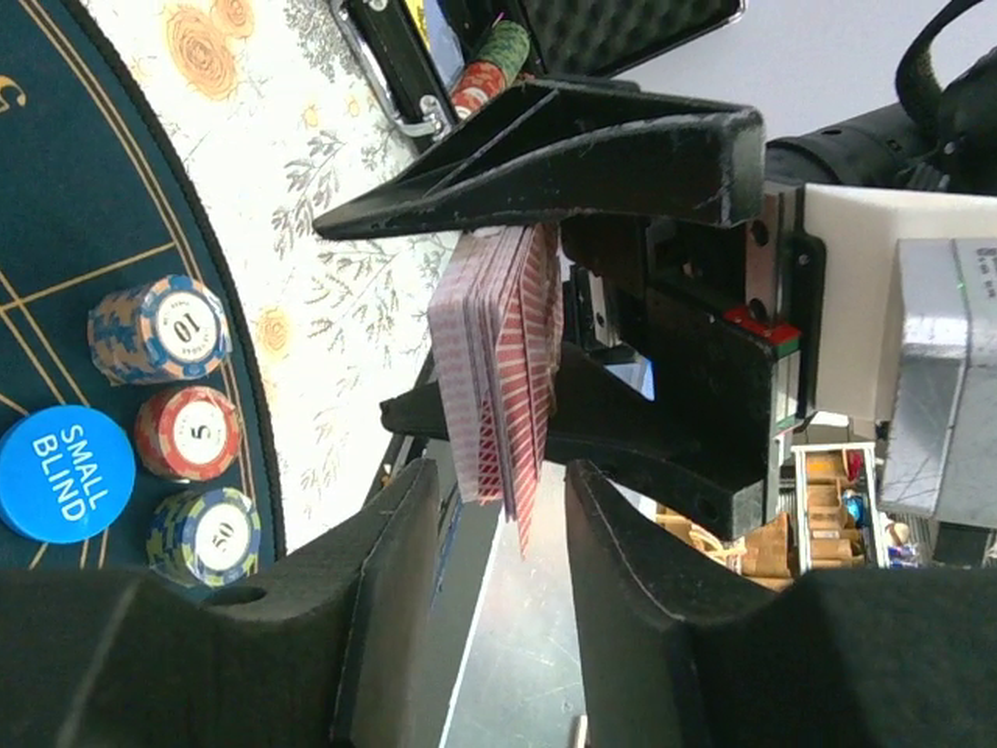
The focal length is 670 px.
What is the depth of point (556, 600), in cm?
65.5
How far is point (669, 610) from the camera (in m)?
0.065
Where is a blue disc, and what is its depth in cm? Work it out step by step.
Position in the image: (63, 458)
Endpoints: (62, 405), (62, 543)
Size in the image = 543 - 405 = 138 px
Real size: about 4.9 cm
Depth = focal length * real size / size in the image = 670 * 4.9 / 138 = 23.8 cm
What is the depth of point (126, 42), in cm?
29.1
